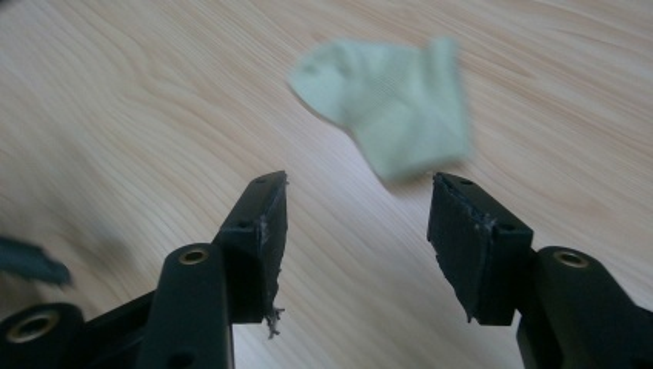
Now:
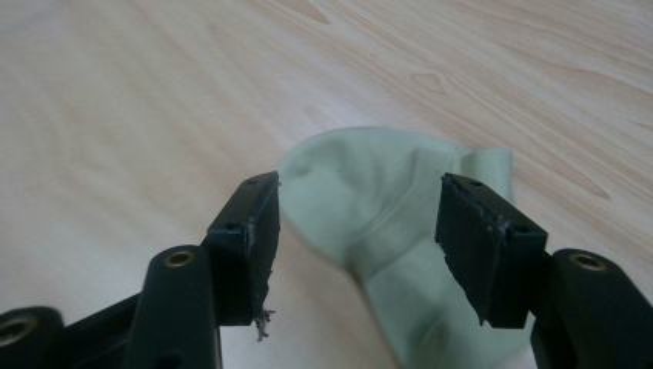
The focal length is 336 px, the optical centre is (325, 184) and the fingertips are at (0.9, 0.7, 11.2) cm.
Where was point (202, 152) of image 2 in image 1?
[243, 67]
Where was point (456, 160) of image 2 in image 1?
[420, 56]
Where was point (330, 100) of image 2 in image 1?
[330, 28]
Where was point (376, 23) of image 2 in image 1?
out of view
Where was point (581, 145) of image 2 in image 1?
[513, 45]
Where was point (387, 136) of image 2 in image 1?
[371, 43]
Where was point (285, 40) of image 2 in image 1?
out of view
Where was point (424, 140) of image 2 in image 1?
[398, 45]
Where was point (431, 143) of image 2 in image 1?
[403, 47]
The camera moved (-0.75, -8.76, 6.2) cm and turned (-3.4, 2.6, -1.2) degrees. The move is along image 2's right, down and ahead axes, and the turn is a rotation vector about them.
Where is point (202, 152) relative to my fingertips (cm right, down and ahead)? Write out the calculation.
Match in image 1: (243, 67)
Lens distortion: small
Corrected for the turn = (243, 67) rotated by (3.4, -2.6, 1.2) degrees = (227, 41)
Parallax in y = 41 - 152 = -111 px
Pixels from centre = 41 - 184 = -143 px
Depth = (focal length * move down - pixels from centre * move ahead) / parallax = (336 * (-8.76) - (-143) * 6.2) / (-111) = (-2943.36 - (-886.6)) / (-111) = -2056.76 / (-111) = 18.5 cm
Right of the camera = (x - centre x) * depth / focal length = (202 - 325) * 18.5 / 336 = -6.8 cm
Down from the camera = (y - centre y) * depth / focal length = (152 - 184) * 18.5 / 336 = -1.8 cm
Offset = (right, down, depth) - fingertips = (-6.8, -1.8, 18.5) - (0.9, 0.7, 11.2) = (-7.7, -2.5, 7.3) cm
Would the fingertips close on that exact spot? no
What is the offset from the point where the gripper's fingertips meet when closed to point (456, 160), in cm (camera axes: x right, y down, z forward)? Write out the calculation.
Match in image 1: (420, 56)
Lens distortion: small
Corrected for the turn = (420, 56) rotated by (3.4, -2.6, 1.2) degrees = (409, 36)
Parallax in y = 36 - 160 = -124 px
Pixels from centre = 36 - 184 = -148 px
Depth = (focal length * move down - pixels from centre * move ahead) / parallax = (336 * (-8.76) - (-148) * 6.2) / (-124) = (-2943.36 - (-917.6)) / (-124) = -2025.76 / (-124) = 16.3 cm
Right of the camera = (x - centre x) * depth / focal length = (456 - 325) * 16.3 / 336 = 6.4 cm
Down from the camera = (y - centre y) * depth / focal length = (160 - 184) * 16.3 / 336 = -1.2 cm
Offset = (right, down, depth) - fingertips = (6.4, -1.2, 16.3) - (0.9, 0.7, 11.2) = (5.5, -1.9, 5.1) cm
Would the fingertips close on that exact spot? no
